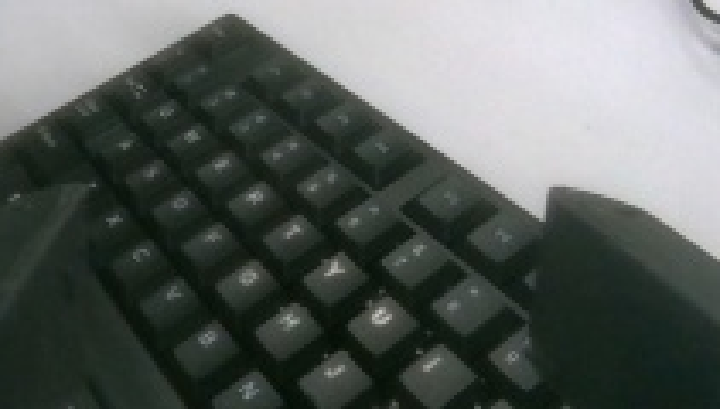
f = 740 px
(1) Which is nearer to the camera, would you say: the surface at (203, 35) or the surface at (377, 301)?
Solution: The surface at (377, 301).
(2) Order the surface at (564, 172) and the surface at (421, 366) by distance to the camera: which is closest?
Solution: The surface at (421, 366).
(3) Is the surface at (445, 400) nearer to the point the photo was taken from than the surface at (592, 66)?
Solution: Yes.
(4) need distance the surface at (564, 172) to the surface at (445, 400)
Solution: 10.5 centimetres.
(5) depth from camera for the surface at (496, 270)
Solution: 19.7 centimetres.
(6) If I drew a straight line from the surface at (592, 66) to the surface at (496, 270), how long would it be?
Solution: 12.2 centimetres.
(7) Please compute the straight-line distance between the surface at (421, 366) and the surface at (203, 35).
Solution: 16.6 centimetres.
